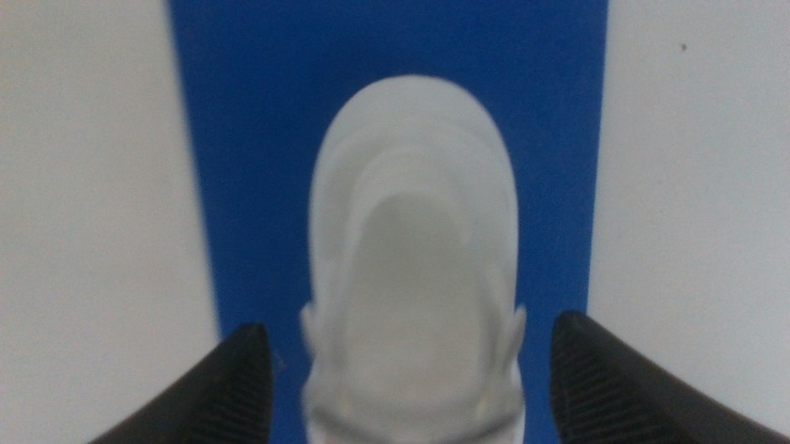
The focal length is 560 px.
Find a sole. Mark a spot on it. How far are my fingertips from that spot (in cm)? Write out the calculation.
Where the fingertips would meet: at (413, 367), depth ≈ 11.9 cm
Sole: at (414, 278), depth ≈ 16.3 cm
Ahead = object depth − fingertip depth = 16.3 − 11.9 = 4.4 cm
Right of the fingertips ≈ 0.2 cm
Down from the fingertips ≈ -1.5 cm
Straight-line distance = √(ahead² + right² + down²) = √(4.4² + 0.2² + (-1.5)²) = 4.7 cm
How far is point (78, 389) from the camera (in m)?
0.194
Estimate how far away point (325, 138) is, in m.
0.161
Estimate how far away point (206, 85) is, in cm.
16.0
